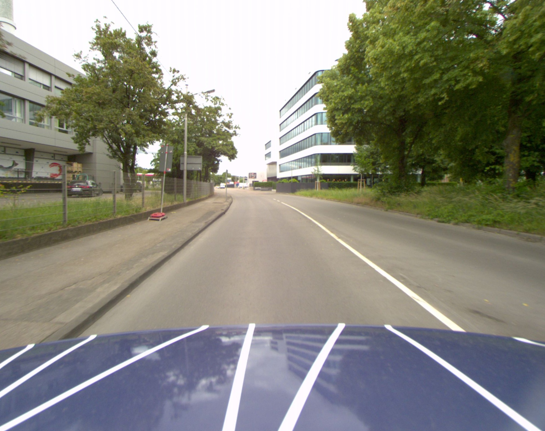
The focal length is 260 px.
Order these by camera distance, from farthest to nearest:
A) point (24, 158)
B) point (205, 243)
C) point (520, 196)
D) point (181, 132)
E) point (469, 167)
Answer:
1. point (181, 132)
2. point (24, 158)
3. point (469, 167)
4. point (520, 196)
5. point (205, 243)

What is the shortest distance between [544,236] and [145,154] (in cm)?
1620

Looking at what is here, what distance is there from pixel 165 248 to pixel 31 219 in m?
3.96

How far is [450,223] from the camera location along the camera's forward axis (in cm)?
1149

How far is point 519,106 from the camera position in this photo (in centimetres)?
1082

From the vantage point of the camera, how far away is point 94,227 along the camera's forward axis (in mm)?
7669

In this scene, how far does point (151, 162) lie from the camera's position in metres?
64.1

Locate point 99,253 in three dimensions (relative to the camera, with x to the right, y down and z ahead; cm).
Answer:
(-426, 93, 629)

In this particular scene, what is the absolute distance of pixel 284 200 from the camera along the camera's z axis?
100 ft

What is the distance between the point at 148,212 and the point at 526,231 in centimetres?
1395

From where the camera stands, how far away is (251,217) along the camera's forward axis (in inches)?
591

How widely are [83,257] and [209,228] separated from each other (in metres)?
5.74

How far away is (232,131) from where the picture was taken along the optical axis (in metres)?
38.4

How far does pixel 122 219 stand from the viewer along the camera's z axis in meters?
9.45

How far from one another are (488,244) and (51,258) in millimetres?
11753

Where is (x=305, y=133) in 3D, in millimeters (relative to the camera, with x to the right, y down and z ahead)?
(6278, -16014, 51012)

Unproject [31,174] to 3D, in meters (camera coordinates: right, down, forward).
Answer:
(-22.77, -3.82, 22.97)

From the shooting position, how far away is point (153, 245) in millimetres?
7528

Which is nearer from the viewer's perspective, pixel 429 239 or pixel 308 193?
pixel 429 239

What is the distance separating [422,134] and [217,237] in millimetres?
15483

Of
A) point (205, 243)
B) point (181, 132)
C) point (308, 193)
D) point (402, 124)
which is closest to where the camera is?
point (205, 243)

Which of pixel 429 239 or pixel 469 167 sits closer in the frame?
pixel 429 239

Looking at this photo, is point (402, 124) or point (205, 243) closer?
point (205, 243)
